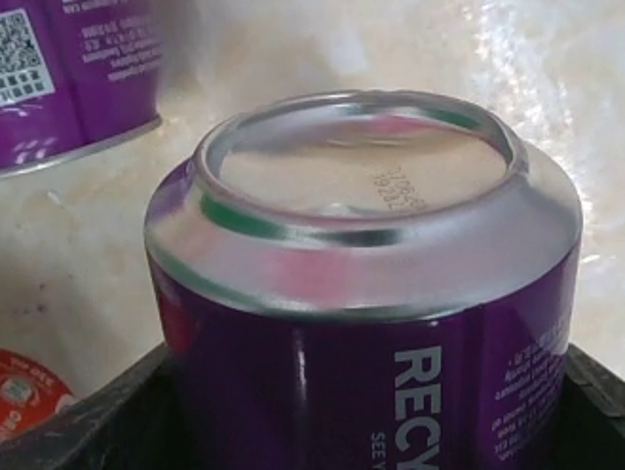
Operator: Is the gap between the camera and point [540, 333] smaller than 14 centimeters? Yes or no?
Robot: Yes.
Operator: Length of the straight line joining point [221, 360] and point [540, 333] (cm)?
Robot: 4.5 centimeters.
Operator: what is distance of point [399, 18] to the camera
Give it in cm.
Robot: 23.2 centimeters.
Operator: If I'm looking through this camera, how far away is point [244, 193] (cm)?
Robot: 10.9 centimeters.
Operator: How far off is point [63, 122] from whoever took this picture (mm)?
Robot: 184 millimeters.
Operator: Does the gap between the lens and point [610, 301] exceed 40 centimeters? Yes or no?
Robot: No.
